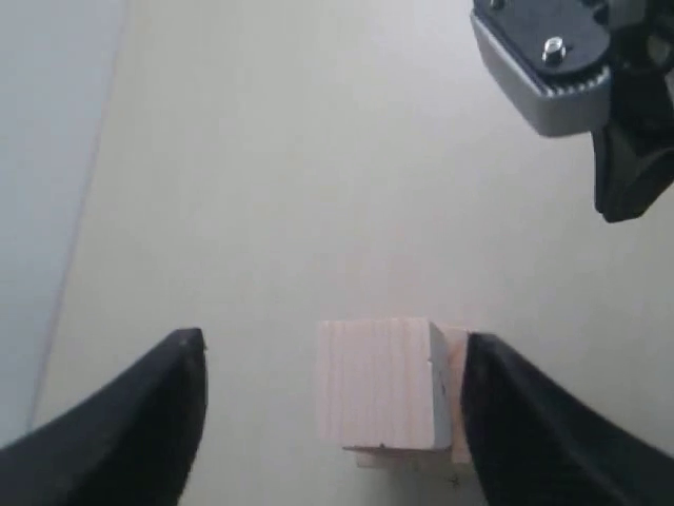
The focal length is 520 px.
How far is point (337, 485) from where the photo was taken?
380 millimetres

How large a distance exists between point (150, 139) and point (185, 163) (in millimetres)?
61

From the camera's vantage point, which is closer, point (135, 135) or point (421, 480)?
point (421, 480)

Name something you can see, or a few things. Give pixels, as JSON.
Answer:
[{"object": "top cube", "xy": [379, 385]}]

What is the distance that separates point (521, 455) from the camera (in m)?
0.080

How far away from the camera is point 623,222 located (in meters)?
0.379

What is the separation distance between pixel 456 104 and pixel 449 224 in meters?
0.111

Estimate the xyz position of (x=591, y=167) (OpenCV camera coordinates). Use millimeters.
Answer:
(196, -48, 399)

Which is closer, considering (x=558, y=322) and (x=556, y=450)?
(x=556, y=450)

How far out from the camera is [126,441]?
7.4cm

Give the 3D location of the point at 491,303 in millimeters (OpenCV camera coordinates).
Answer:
(117, 55, 389)

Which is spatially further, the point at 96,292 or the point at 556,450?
the point at 96,292

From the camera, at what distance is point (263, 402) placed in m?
0.420

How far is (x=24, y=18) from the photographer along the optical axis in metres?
0.506

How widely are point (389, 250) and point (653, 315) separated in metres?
0.190

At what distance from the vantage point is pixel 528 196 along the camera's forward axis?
1.337 feet

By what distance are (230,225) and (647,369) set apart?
0.350 metres

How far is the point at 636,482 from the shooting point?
6.5 centimetres
